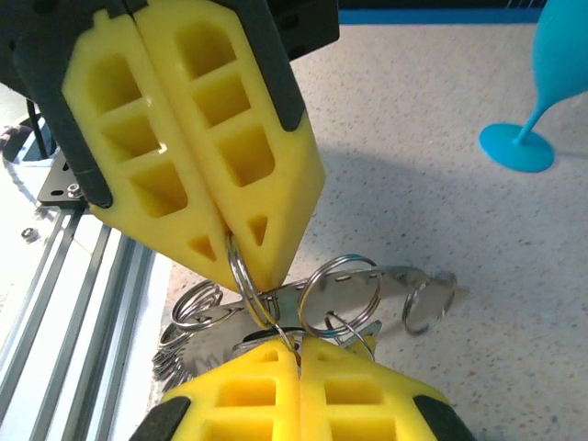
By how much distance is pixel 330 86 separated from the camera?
43.6 cm

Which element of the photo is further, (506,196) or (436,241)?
(506,196)

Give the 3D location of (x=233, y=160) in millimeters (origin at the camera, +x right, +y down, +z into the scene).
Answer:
(-14, -14, 79)

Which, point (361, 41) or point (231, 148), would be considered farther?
point (361, 41)

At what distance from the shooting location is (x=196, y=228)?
3.06 inches

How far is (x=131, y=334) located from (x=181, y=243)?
8.31 inches

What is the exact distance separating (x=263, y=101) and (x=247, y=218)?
0.024m

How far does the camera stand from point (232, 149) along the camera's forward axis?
7.7cm

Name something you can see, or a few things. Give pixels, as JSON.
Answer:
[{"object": "keys", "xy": [207, 344]}]

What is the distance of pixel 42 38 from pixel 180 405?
81mm

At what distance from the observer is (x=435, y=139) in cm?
38.0

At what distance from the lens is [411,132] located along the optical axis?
38.6 cm

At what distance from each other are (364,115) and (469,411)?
0.986 feet

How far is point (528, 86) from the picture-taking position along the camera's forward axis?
44.3cm

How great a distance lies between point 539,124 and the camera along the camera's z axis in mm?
398

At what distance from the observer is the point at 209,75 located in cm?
7.4

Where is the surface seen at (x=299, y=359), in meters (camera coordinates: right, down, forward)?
(0.001, 0.030, 0.078)

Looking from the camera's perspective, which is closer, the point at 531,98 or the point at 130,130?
the point at 130,130
